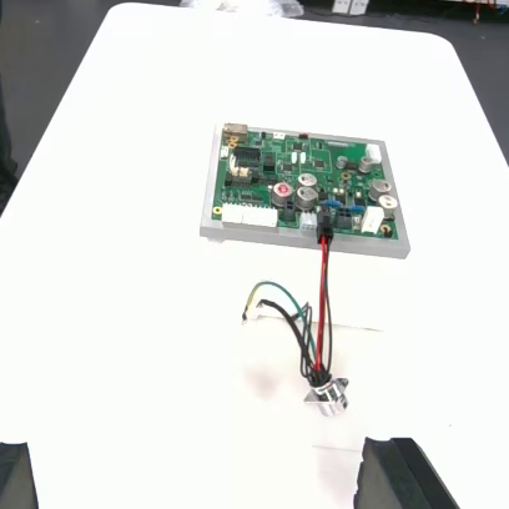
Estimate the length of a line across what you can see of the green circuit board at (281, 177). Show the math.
True span ≈ 17.6 cm
Opposite edges: (217, 170), (392, 191)
Span in pixels = √((392 - 217)² + (191 - 170)²) = 176 px
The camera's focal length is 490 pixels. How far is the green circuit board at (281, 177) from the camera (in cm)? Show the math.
Distance = focal length · true span / span in pixels = 490 · 17.6 / 176 = 49.0 cm
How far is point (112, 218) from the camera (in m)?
0.654
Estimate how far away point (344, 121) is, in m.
0.833
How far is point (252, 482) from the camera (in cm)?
45.0
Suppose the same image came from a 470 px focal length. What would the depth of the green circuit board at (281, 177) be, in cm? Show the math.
Distance = focal length · true span / span in pixels = 470 · 17.6 / 176 = 47.0 cm
